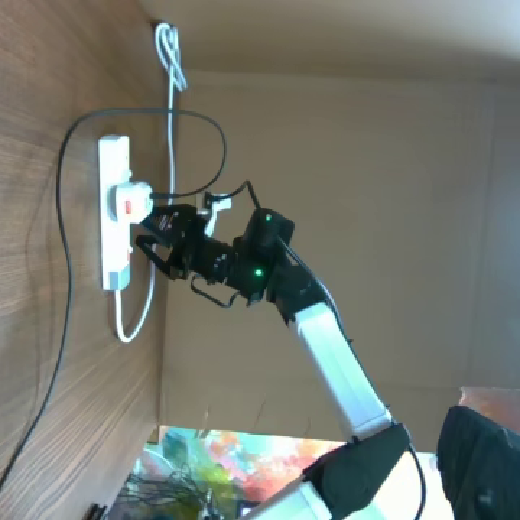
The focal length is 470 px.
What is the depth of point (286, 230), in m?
0.68
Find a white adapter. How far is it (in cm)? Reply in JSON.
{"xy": [124, 202], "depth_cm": 59.1}
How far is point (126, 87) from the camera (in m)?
0.65
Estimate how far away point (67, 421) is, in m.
0.55
